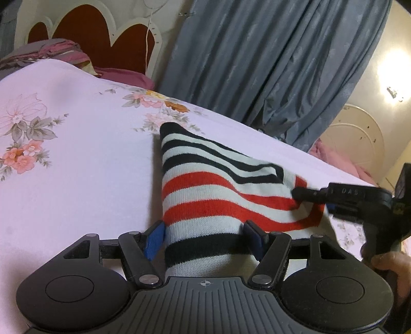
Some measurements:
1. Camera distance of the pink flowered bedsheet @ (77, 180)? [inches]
6.7 inches
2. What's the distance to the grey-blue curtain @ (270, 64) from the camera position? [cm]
119.2 centimeters
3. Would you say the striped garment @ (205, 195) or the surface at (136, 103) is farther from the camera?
the surface at (136, 103)
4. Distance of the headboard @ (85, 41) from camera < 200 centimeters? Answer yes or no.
yes
